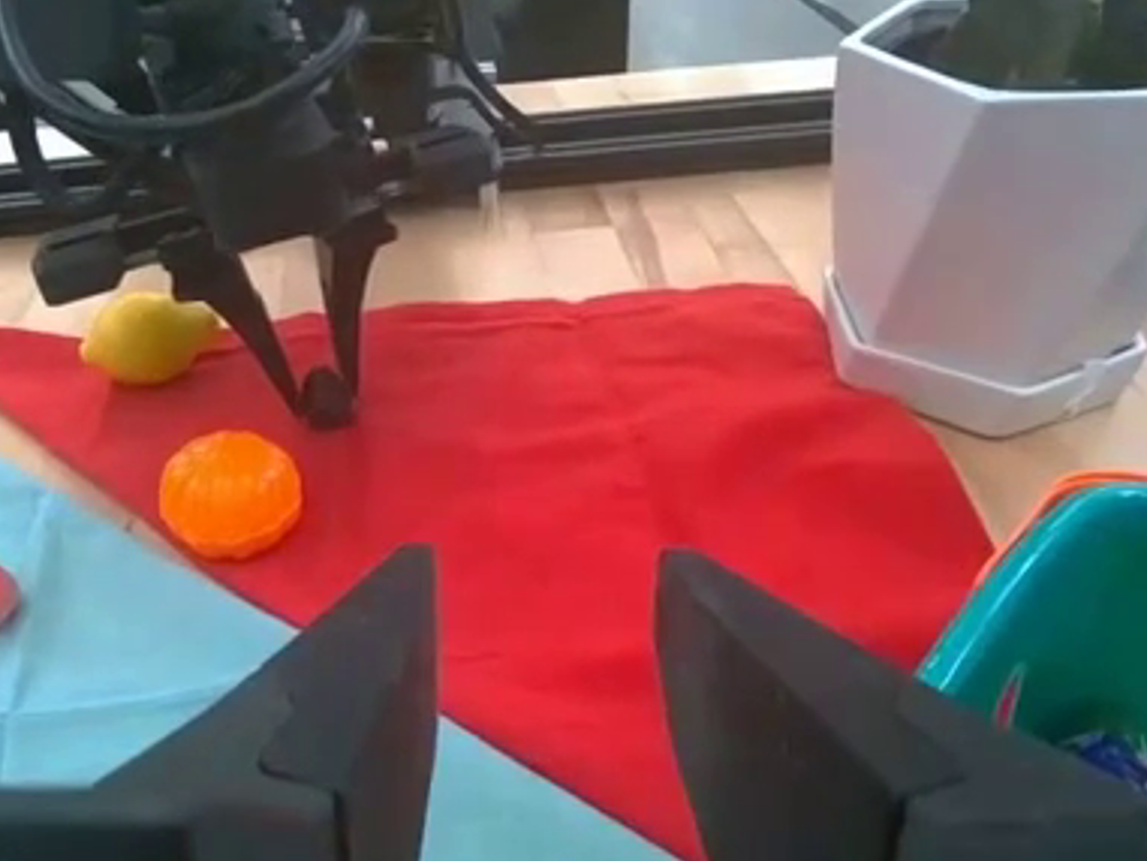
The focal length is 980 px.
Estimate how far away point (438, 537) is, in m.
0.37
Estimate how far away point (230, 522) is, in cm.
36.1
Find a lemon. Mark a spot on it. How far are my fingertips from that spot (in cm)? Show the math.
Where the fingertips would meet: pixel (545, 617), depth ≈ 10.9 cm
Lemon: pixel (149, 341), depth ≈ 44.7 cm
Forward = object depth − fingertip depth = 44.7 − 10.9 = 33.8 cm
Right of the fingertips ≈ -14.9 cm
Down from the fingertips ≈ -6.8 cm
Straight-line distance = √(forward² + right² + down²) = √(33.8² + (-14.9)² + (-6.8)²) = 37.6 cm
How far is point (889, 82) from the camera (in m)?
0.35
